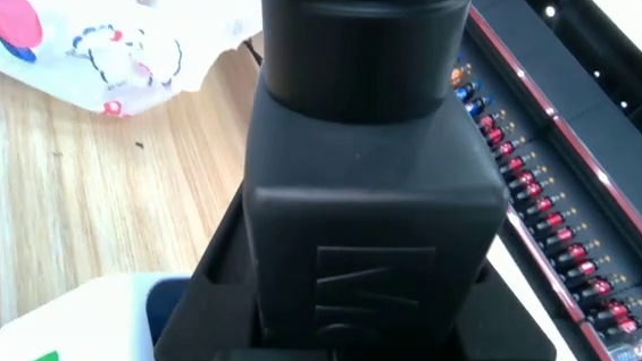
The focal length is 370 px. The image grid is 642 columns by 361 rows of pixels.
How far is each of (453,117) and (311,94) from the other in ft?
0.080

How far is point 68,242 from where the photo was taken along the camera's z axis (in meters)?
0.163

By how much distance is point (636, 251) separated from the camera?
4.779 feet

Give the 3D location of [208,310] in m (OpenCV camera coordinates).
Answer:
(-0.022, 0.026, 0.071)

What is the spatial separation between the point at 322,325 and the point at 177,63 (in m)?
0.203

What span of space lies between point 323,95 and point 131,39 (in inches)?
7.38

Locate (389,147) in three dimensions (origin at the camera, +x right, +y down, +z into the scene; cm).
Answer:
(1.0, -0.5, 5.8)

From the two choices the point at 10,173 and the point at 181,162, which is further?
the point at 181,162

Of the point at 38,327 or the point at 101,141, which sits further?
the point at 101,141

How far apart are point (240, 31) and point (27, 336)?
228 millimetres

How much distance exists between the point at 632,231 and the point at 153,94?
5.885 feet

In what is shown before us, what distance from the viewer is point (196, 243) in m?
0.240

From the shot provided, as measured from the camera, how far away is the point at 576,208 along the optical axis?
153.8cm

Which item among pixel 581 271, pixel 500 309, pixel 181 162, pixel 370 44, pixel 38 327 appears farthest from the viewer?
pixel 581 271

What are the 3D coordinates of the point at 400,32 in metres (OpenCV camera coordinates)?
(0.011, -0.021, 0.053)

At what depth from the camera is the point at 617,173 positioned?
1.527 metres

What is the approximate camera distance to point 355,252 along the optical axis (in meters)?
0.056

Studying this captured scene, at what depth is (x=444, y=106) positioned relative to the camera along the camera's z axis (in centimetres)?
6.6

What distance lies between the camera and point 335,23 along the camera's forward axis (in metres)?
0.053

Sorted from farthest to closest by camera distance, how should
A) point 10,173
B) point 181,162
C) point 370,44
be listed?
point 181,162
point 10,173
point 370,44

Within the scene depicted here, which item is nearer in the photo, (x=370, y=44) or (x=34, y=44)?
(x=370, y=44)

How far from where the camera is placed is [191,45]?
226mm

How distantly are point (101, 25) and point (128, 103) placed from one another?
0.156ft
